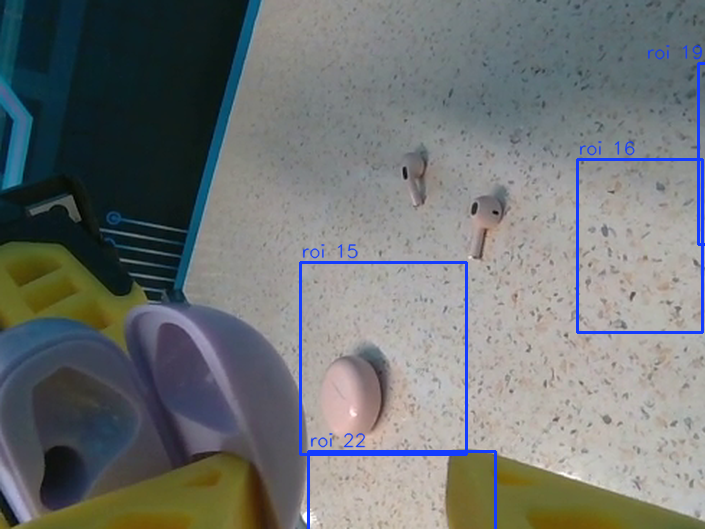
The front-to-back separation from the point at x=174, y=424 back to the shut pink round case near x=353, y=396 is 9.4 inches.
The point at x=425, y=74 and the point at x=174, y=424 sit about 12.1 inches from each other.
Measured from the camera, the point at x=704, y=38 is 8.1 inches away.
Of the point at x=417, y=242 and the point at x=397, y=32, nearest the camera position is the point at x=417, y=242.
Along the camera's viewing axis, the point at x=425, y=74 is 13.7 inches out.
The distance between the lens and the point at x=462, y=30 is 12.8 inches.
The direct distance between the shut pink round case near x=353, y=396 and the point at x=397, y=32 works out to 9.5 inches.
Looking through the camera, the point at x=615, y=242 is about 8.8 inches away.
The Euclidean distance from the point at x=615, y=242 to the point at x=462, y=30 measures 6.5 inches.
